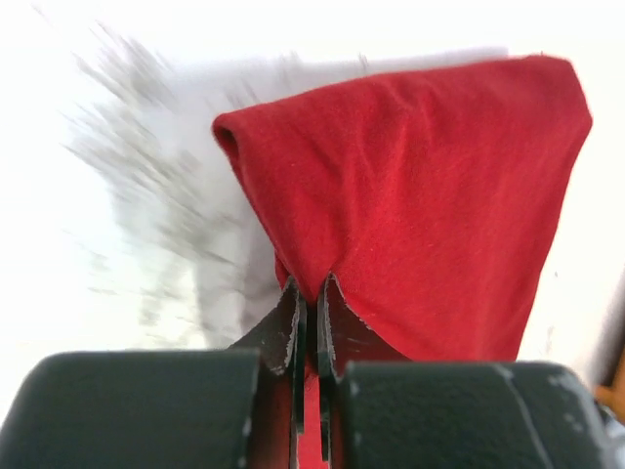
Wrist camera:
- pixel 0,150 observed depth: 12.7 cm
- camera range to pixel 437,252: 22.2 cm
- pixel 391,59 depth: 19.2 cm
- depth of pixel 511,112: 21.9 cm
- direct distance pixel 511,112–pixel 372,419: 23.4 cm
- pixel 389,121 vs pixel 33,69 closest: pixel 33,69
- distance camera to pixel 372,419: 3.1 cm
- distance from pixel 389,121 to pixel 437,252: 8.9 cm
